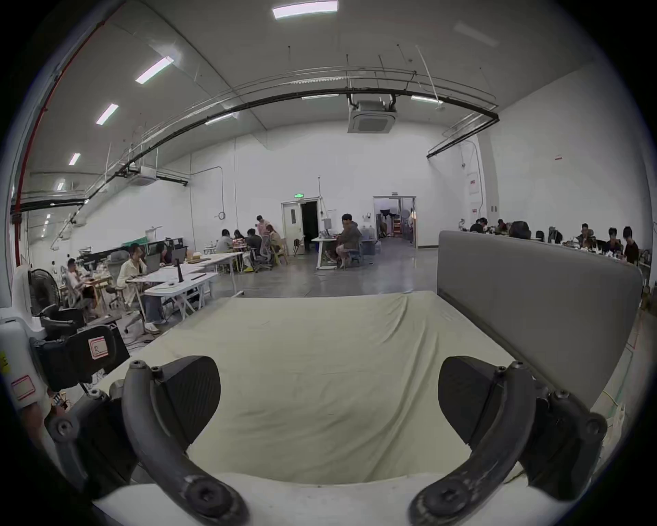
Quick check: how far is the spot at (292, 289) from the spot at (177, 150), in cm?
I get 881.9 centimetres.
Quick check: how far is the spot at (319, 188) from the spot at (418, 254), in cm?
I get 428.1 centimetres.
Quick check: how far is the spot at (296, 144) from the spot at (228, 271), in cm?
I get 538.6 centimetres.
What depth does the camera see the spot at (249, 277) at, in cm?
456.8 centimetres, roughly.
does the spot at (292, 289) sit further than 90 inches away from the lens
Yep
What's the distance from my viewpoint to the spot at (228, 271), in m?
The depth is 5.116 metres.
